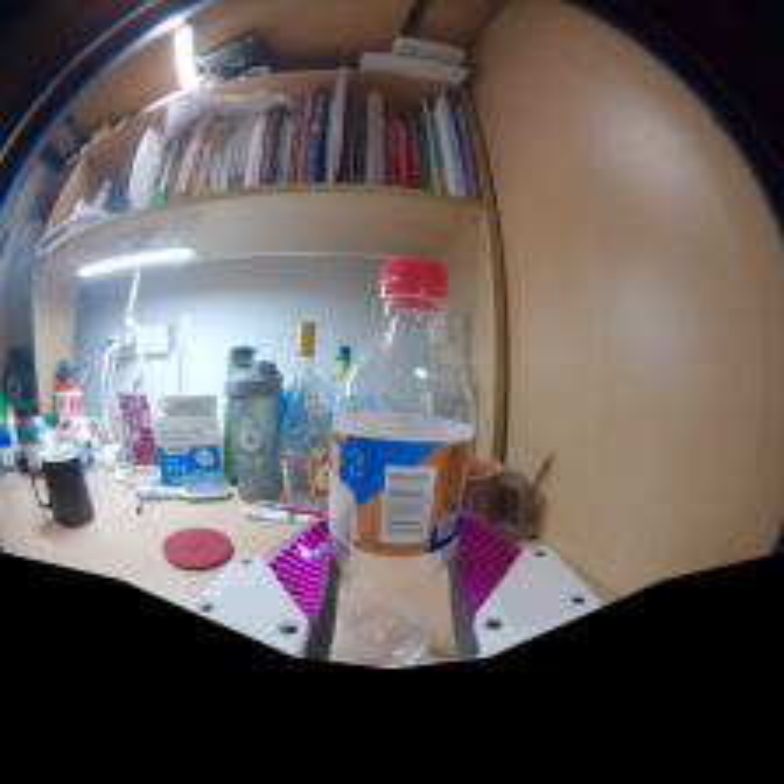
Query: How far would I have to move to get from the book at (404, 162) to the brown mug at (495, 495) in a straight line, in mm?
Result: 541 millimetres
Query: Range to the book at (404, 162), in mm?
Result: 421 millimetres
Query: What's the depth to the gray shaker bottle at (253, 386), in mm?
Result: 419 millimetres
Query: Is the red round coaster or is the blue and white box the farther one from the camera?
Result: The blue and white box
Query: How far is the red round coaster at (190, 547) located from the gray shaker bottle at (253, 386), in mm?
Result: 249 millimetres
